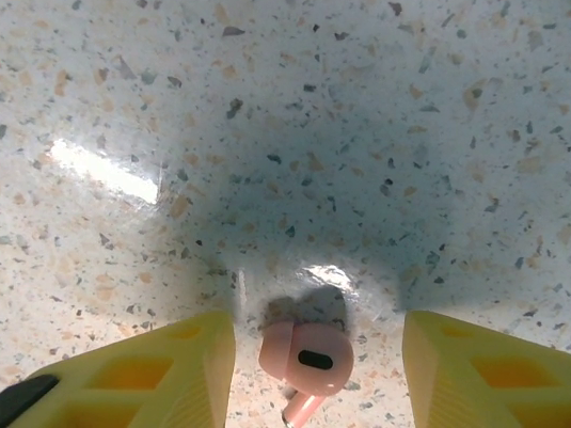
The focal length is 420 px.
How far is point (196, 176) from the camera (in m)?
0.086
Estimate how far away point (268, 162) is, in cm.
8.5
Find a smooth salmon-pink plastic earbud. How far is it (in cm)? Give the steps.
Location: (308, 355)
Opposite edges: (292, 322), (324, 399)
Size in the image = √((324 − 292)² + (399 − 322)²) = 83 px
Physical size ≈ 1.8 cm
Depth = focal length × physical size / size in the image = 420 × 1.8 / 83 = 9.1 cm
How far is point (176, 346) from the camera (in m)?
0.073
